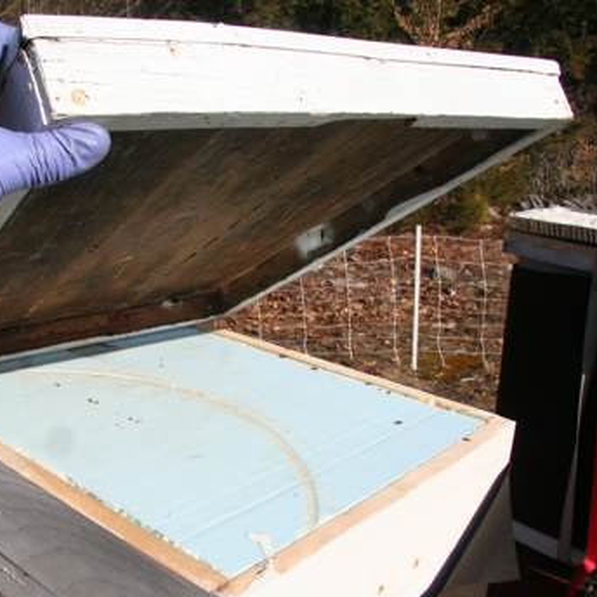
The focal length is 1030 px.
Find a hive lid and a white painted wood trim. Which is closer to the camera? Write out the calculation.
Hive lid: at (202, 177), depth ≈ 88.3 cm
White painted wood trim: at (278, 78), depth ≈ 72.6 cm
Depths: 72.6 < 88.3
Closer: white painted wood trim
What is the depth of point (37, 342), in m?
1.10
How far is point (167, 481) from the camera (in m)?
0.84
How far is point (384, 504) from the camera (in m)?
0.80
